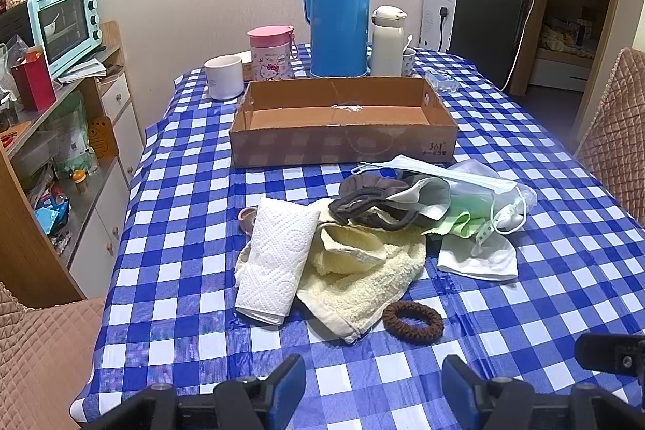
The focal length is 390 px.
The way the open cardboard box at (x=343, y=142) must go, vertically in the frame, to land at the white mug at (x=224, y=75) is up.
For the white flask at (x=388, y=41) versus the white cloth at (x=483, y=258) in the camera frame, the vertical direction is up.
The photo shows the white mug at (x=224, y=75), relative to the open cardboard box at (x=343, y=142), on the left.
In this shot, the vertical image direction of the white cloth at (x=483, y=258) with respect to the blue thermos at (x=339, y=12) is down.
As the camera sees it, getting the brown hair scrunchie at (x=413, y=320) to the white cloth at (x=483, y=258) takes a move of 0.086 m right, 0.063 m up and 0.049 m forward.
